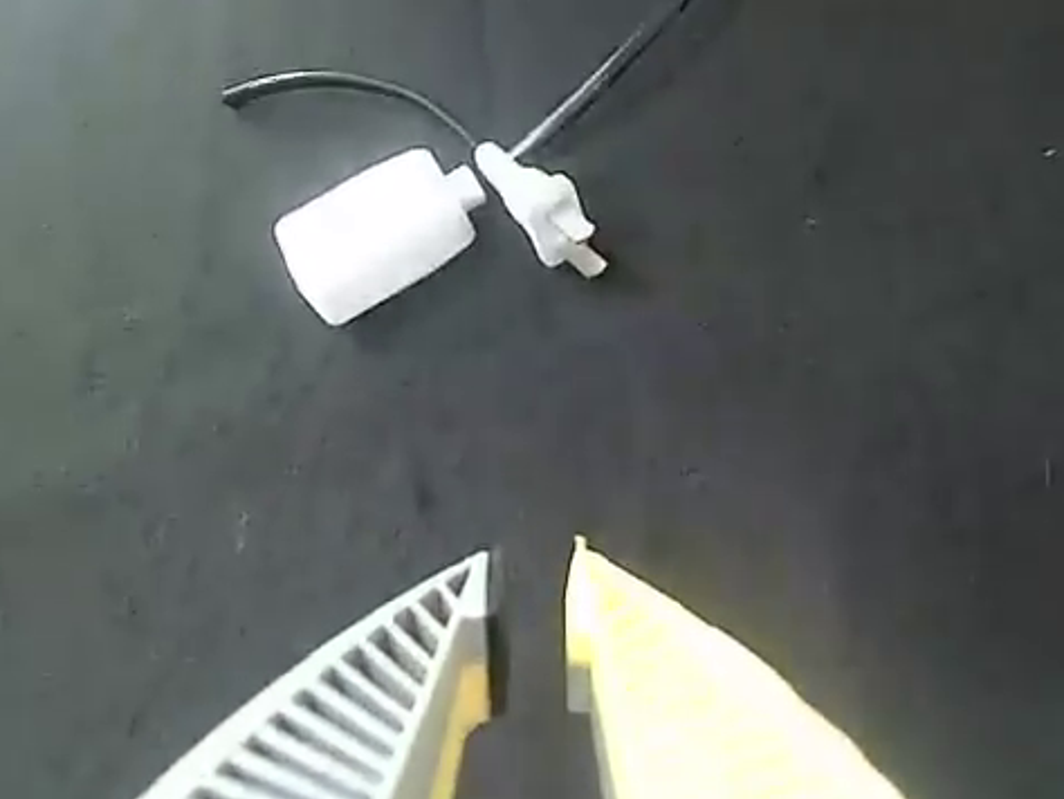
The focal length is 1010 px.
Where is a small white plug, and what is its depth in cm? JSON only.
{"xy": [539, 198], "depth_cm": 26.7}
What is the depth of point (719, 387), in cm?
25.1
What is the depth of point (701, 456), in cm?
24.5
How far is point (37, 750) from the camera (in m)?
0.287
